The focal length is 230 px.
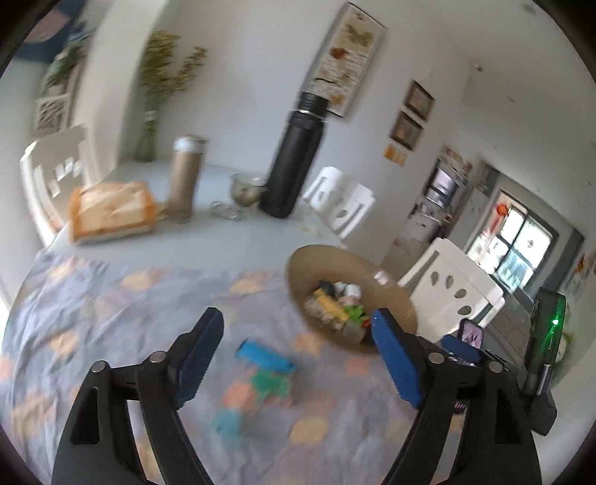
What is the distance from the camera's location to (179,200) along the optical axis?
1.506 feet

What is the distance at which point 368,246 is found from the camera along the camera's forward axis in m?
1.750

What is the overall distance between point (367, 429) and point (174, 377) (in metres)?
0.295

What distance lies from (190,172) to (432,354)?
504 millimetres

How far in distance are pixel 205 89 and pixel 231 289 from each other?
83.8cm

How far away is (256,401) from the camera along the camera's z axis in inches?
9.03

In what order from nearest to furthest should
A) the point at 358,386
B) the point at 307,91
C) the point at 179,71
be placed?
the point at 358,386 → the point at 179,71 → the point at 307,91

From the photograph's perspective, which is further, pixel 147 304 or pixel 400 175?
pixel 400 175

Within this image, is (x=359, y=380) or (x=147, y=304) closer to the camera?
(x=147, y=304)

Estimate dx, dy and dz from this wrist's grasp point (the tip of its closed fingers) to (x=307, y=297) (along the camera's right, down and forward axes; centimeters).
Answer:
(2.3, 5.3, 28.5)

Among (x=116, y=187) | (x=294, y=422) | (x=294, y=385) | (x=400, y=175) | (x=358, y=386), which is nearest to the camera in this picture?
(x=294, y=422)

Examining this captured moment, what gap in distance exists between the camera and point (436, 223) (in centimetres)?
418.6

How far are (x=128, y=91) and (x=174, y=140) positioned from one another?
33.1 cm

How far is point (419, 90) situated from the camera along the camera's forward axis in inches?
40.53

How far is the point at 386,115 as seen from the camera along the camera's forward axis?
1.096 meters

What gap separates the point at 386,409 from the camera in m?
0.265

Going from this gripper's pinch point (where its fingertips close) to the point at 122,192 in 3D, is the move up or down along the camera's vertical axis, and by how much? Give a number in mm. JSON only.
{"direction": "up", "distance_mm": 146}

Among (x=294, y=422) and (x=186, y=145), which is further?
(x=186, y=145)

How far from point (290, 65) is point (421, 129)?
0.990 meters

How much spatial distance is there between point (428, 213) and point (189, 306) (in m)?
4.608

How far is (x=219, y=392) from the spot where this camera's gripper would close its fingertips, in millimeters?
185

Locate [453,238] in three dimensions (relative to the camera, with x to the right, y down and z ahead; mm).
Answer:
(3766, -242, 4497)

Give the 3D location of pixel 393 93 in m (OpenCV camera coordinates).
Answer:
(0.566, -0.899, 1.011)

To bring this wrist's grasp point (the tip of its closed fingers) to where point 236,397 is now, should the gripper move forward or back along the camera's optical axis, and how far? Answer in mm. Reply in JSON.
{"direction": "forward", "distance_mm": 94}

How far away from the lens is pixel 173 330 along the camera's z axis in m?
0.265

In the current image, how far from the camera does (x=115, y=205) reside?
328 mm

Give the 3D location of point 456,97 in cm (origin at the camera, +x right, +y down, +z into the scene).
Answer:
(122.0, -114.5, 112.3)
